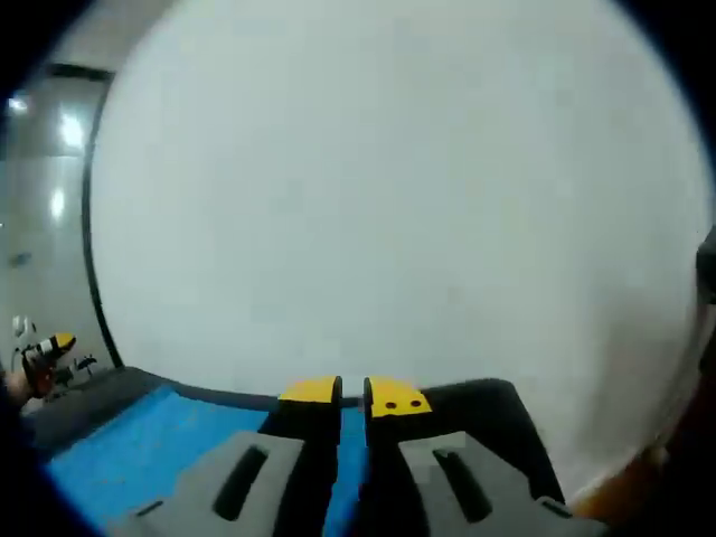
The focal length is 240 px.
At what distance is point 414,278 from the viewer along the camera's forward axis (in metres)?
0.238

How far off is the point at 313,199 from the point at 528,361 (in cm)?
32.1

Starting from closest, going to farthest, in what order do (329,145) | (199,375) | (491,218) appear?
1. (491,218)
2. (329,145)
3. (199,375)

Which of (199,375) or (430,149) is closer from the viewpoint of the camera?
(430,149)

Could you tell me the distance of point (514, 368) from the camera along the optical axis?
0.728ft

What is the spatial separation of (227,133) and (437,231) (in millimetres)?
312

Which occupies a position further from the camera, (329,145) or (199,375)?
(199,375)

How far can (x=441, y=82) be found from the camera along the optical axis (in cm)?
18.6

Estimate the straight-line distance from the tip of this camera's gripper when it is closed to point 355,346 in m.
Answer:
0.148

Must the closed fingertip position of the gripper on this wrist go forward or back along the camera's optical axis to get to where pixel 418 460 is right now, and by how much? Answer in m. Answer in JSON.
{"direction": "back", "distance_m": 0.080}

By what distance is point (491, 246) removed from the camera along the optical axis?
0.211 metres

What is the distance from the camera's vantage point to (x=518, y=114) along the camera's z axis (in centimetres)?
17.1

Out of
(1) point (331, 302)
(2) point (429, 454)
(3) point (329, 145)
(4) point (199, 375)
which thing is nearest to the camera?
(2) point (429, 454)

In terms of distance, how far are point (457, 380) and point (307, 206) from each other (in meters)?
0.271

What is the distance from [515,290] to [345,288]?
0.616 feet

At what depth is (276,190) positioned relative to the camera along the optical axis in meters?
0.260

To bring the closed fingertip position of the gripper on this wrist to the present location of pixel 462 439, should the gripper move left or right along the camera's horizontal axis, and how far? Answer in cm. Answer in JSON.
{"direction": "right", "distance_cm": 2.1}

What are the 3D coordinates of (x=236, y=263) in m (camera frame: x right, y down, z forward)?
(-0.164, -0.006, 0.296)

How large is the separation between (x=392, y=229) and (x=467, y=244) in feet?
0.255

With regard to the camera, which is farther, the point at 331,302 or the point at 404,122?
the point at 331,302

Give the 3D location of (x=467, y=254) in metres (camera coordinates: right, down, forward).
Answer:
(0.111, -0.013, 0.219)

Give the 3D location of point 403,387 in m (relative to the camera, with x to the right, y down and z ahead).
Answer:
(0.021, 0.053, 0.094)

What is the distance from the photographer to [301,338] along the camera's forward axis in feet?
0.947

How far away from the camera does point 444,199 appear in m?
0.215

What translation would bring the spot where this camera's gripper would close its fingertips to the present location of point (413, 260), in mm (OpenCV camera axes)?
(46, -63, 107)

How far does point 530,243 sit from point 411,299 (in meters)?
0.145

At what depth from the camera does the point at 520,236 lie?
200 mm
